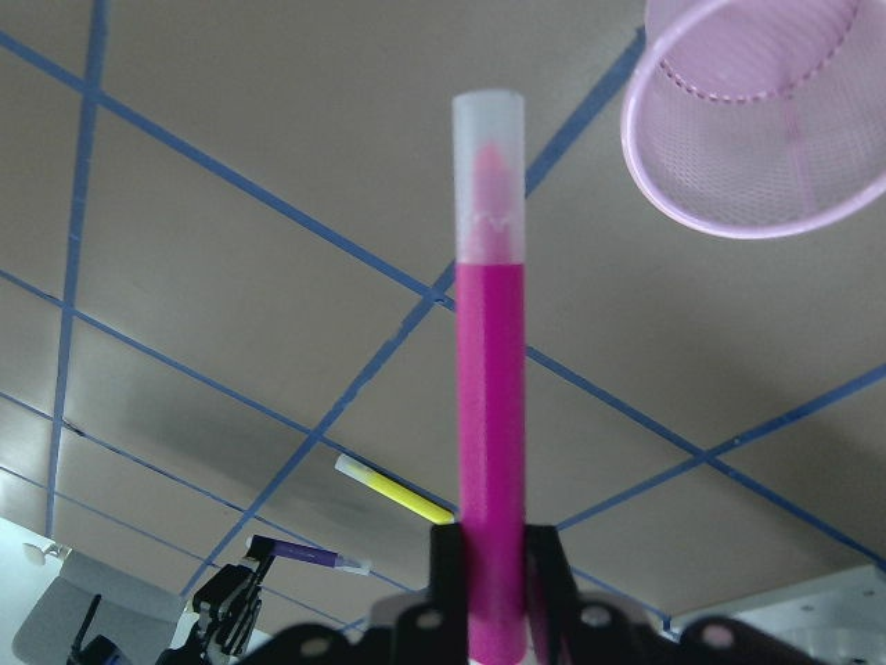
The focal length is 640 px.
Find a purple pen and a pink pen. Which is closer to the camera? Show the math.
Purple pen: pixel (291, 550), depth ≈ 67.0 cm
Pink pen: pixel (490, 245), depth ≈ 13.5 cm
Comparison: 13.5 < 67.0
Answer: pink pen
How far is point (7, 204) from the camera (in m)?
0.474
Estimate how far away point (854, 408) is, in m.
0.406
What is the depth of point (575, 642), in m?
0.104
